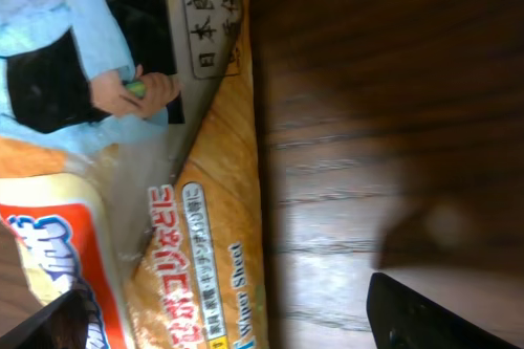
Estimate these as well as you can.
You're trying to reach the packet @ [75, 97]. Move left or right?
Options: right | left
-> left
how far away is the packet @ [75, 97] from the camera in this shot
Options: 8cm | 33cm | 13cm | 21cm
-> 8cm
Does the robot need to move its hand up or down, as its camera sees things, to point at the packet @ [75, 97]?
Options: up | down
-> up
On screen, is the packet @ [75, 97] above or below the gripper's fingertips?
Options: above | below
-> above
